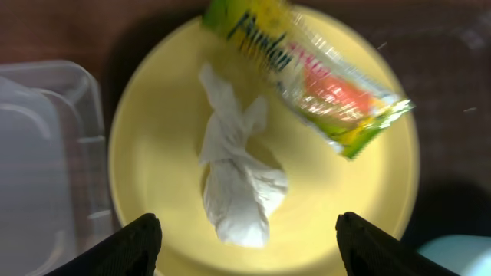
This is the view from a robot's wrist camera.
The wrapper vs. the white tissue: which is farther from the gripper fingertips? wrapper
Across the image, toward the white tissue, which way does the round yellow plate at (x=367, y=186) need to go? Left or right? left
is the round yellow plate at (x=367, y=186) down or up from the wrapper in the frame down
